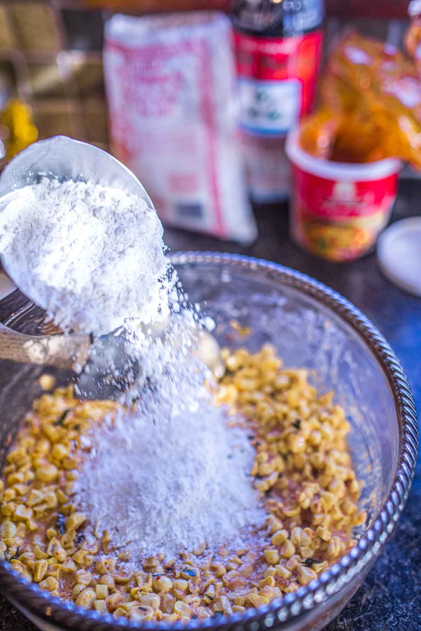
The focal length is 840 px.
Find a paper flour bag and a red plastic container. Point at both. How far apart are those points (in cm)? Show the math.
Paper flour bag: pixel (180, 118), depth: about 68.4 cm
Red plastic container: pixel (339, 202), depth: about 66.5 cm
Offset across the image: about 14.6 cm
Depth offset = 68.4 - 66.5 = 1.9 cm
Straight-line distance = sqrt(offset across the image^2 + depth offset^2) = sqrt(14.6^2 + 1.9^2) = 14.7 cm
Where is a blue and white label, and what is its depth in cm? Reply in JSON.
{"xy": [269, 105], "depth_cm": 69.1}
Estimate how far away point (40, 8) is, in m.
0.729
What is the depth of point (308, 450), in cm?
55.3
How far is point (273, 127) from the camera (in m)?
0.701
